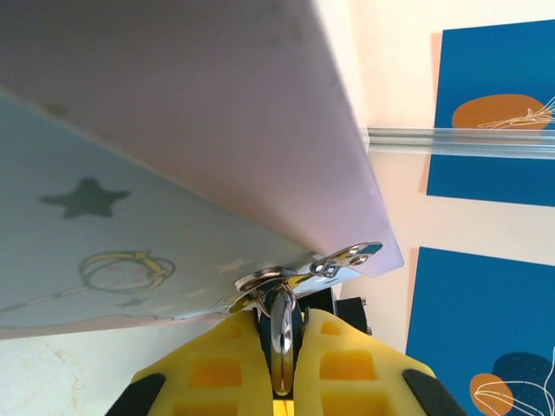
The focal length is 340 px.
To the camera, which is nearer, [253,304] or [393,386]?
[393,386]

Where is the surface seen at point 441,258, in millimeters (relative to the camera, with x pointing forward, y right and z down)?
(645, 312, 98)

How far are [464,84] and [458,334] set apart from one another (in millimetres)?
433

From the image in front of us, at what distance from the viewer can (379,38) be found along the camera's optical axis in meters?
0.524

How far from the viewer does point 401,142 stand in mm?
744

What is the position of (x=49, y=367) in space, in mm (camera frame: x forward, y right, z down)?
(137, -93, 65)

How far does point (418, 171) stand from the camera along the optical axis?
0.726 metres

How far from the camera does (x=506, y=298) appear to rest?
1.926 ft

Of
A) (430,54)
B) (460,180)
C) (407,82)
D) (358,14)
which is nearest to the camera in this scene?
(358,14)

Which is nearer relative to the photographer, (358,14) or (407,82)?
(358,14)

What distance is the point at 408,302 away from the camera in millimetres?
634

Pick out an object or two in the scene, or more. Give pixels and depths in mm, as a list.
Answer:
- silver hasp (347, 255): 94 mm
- padlock (282, 334): 70 mm

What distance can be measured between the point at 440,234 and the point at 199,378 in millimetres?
684

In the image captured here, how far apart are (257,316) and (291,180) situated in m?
0.043

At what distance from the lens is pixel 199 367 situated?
0.068 metres

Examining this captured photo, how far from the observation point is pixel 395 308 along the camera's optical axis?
2.092 feet

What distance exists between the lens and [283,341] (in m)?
0.069

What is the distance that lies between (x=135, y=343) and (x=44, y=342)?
5.1 centimetres
